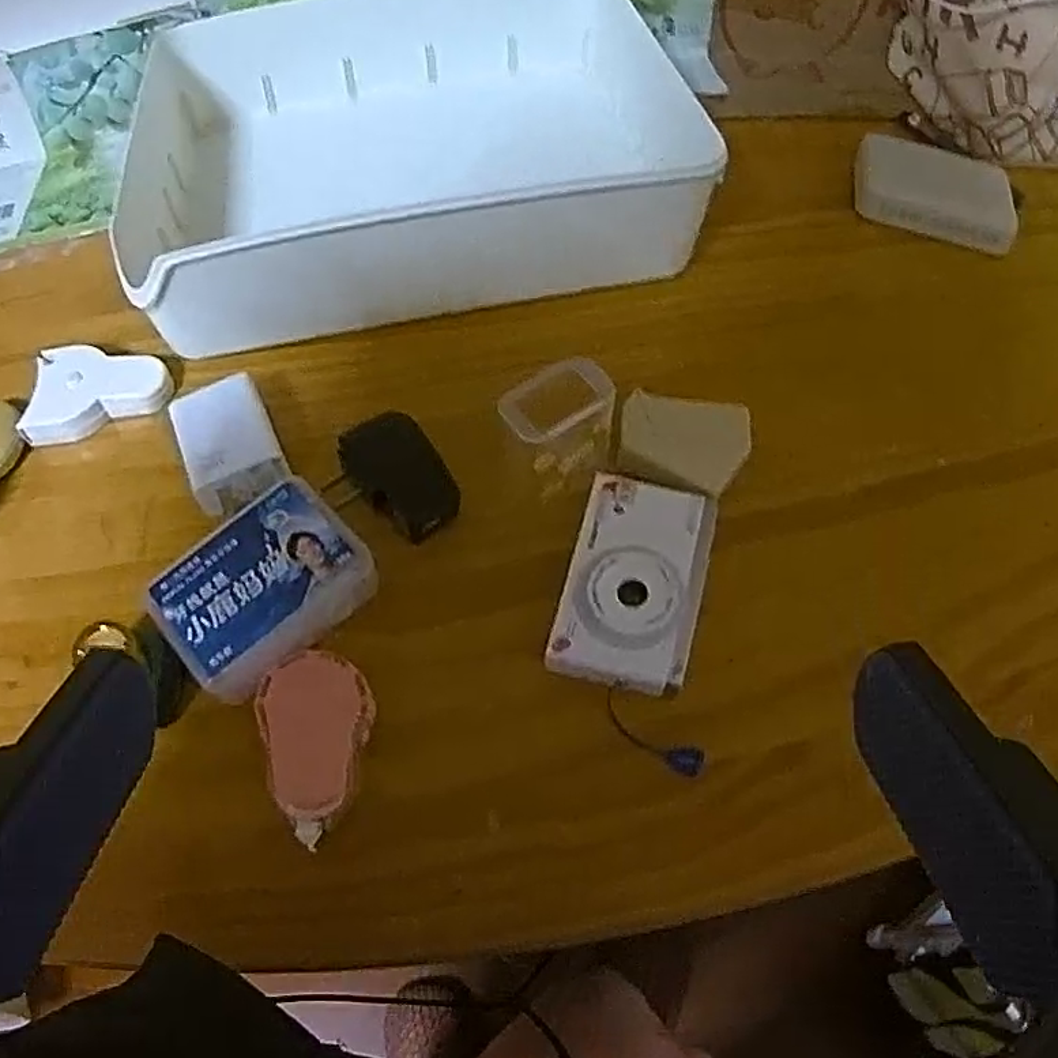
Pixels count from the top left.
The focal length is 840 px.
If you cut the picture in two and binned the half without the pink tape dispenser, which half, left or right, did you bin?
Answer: Right.
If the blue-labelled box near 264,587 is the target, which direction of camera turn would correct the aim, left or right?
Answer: Left.
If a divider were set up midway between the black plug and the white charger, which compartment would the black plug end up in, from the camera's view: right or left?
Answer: Right.
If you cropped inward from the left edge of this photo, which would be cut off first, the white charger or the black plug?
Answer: The white charger.
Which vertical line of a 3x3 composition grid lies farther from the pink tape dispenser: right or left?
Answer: Right.
